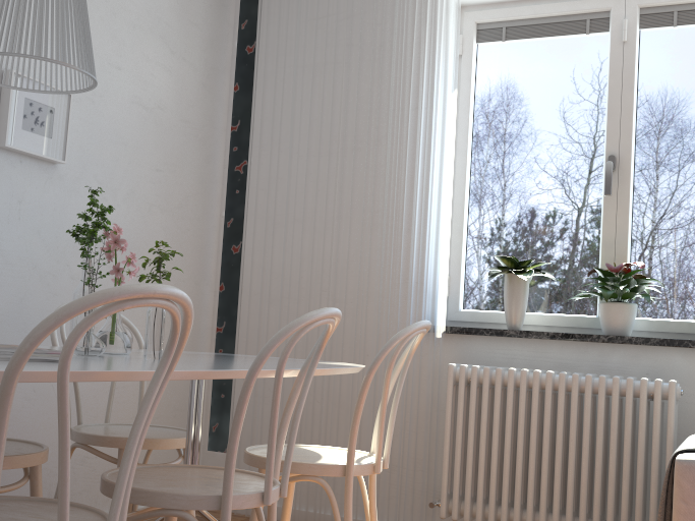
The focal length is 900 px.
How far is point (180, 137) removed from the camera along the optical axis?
4.13m

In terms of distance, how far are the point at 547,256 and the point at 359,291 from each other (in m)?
0.85

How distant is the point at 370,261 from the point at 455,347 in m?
0.53

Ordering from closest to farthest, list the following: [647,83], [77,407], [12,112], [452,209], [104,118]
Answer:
[77,407]
[12,112]
[104,118]
[647,83]
[452,209]

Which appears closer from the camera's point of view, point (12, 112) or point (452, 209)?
point (12, 112)

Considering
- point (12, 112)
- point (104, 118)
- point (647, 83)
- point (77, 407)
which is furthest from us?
point (647, 83)

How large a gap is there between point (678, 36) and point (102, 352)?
9.61ft

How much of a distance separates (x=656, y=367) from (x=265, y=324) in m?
1.73

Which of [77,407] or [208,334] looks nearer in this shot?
[77,407]

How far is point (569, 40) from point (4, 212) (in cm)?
254

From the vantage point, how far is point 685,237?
12.5 feet

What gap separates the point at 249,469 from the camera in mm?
4146

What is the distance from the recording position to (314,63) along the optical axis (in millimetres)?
4222

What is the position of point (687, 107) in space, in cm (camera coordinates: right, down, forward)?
(143, -64, 387)

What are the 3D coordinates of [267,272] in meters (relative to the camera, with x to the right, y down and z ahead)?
(-0.38, 0.06, 4.23)

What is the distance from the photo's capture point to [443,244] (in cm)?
388

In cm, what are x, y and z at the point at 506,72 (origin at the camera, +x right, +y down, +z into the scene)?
(73, -87, 420)

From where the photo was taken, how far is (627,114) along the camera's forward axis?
12.9 feet

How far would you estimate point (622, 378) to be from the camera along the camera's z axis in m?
3.47

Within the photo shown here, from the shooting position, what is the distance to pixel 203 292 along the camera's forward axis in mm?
4332

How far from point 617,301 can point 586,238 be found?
383mm

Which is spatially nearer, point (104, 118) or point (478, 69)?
point (104, 118)

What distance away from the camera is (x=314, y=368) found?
2.10m
